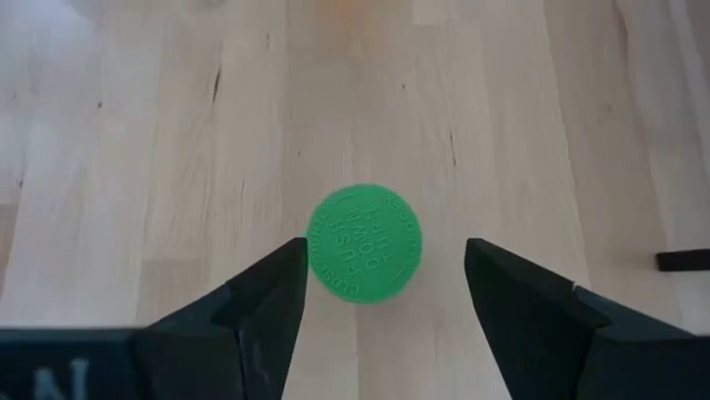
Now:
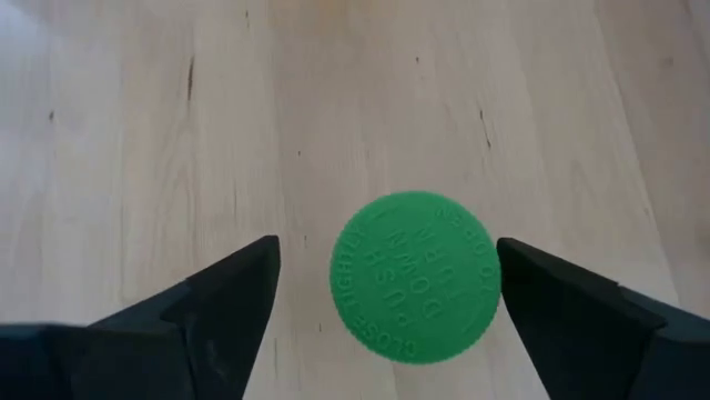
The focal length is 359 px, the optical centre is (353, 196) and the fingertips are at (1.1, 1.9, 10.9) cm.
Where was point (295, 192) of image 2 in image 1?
[292, 186]
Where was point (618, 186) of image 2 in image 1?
[556, 205]
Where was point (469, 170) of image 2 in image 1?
[436, 181]
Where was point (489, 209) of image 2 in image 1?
[449, 214]
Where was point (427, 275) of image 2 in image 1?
[371, 242]
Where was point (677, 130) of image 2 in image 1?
[609, 167]
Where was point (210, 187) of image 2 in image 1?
[223, 176]
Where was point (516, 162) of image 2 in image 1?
[475, 179]
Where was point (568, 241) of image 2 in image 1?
[514, 243]
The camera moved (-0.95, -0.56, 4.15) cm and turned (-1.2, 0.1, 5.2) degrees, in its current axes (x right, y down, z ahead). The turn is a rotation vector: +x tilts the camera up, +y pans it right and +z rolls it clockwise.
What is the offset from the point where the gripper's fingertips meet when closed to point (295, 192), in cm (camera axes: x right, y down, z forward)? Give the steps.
Same point in image 1: (292, 186)
Lens distortion: small
Corrected for the turn = (292, 186) rotated by (1.2, -0.1, -5.2) degrees = (290, 184)
Disparity in y = 184 - 192 = -8 px, too small to triangulate
Depth by eye ~ 19.2 cm
Right of the camera = (x - centre x) * depth / focal length = (295 - 353) * 19.2 / 359 = -3.1 cm
Down from the camera = (y - centre y) * depth / focal length = (192 - 196) * 19.2 / 359 = -0.2 cm
From the fingertips = (right, down, depth) - fingertips = (-3.1, -0.2, 19.2) - (1.1, 1.9, 10.9) = (-4.2, -2.1, 8.3) cm
Between the fingers? no
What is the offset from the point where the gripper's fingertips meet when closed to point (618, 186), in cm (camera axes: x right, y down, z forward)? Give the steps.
Same point in image 1: (556, 205)
Lens distortion: small
Corrected for the turn = (556, 205) rotated by (1.2, -0.1, -5.2) degrees = (555, 179)
Disparity in x = 555 - 618 = -63 px
Pixels from centre = 555 - 353 = 202 px
Depth = (focal length * move right - pixels from centre * move ahead) / disparity = (359 * (-0.95) - 202 * 4.15) / (-63) = (-341.05 - 838.3) / (-63) = -1179.35 / (-63) = 18.7 cm
Right of the camera ~ 14.0 cm
Down from the camera ~ -0.6 cm
From the fingertips = (right, down, depth) - fingertips = (14.0, -0.6, 18.7) - (1.1, 1.9, 10.9) = (12.9, -2.5, 7.8) cm
Between the fingers? no
